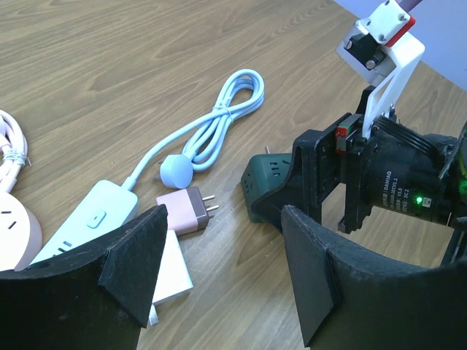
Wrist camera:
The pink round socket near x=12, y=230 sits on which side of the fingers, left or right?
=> left
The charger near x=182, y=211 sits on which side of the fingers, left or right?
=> left
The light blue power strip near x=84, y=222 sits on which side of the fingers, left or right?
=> left
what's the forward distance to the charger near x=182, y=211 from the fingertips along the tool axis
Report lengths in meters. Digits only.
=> 0.070
